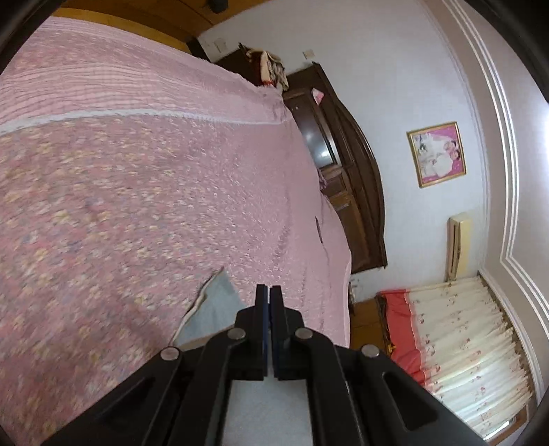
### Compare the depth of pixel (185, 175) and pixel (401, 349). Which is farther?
pixel (401, 349)

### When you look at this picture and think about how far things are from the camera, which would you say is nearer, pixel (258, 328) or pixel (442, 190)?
pixel (258, 328)

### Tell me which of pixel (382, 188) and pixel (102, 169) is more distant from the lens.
pixel (382, 188)

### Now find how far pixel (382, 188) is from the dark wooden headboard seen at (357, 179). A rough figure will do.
28cm

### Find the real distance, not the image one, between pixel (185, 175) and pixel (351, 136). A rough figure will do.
169cm

